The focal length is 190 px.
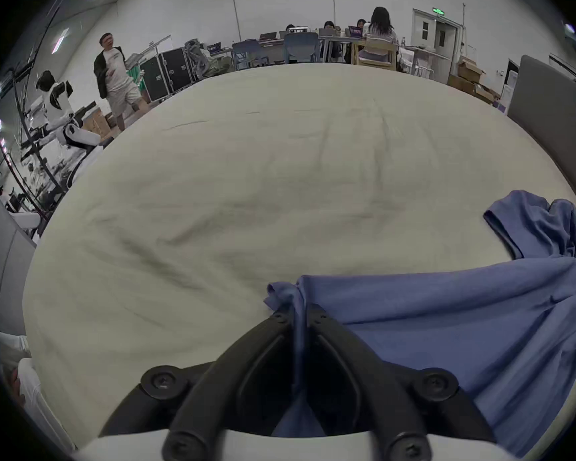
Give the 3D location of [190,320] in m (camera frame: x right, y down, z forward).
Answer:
(-0.067, 0.061, 0.108)

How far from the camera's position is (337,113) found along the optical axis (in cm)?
25.5

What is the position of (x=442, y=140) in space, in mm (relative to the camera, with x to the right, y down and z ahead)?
(232, -135, 199)

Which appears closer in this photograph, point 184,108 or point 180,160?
point 180,160

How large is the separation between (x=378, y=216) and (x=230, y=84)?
0.725 meters

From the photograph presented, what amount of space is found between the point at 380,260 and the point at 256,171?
142 millimetres

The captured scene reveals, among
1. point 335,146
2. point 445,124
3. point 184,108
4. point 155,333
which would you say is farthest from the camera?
point 184,108

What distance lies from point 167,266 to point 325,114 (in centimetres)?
28.8

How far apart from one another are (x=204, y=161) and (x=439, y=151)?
0.310 metres

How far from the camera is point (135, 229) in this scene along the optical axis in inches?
6.45

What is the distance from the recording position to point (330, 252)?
12.4 centimetres

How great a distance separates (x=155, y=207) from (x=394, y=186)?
24.9cm

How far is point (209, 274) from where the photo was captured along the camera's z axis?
126 mm

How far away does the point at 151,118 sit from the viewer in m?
0.492

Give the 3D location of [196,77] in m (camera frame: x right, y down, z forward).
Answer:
(-2.658, -4.241, 3.767)

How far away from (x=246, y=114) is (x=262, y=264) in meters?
0.288

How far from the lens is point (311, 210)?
0.147 m

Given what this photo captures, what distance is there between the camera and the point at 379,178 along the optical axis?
160 mm

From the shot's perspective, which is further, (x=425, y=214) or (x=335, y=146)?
(x=335, y=146)

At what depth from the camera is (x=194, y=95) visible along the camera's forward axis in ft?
1.781

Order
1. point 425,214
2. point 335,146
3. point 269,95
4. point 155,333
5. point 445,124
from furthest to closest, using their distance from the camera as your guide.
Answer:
1. point 269,95
2. point 445,124
3. point 335,146
4. point 425,214
5. point 155,333

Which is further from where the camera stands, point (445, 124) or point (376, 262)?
point (445, 124)

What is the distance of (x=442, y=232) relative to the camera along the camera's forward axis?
0.119m
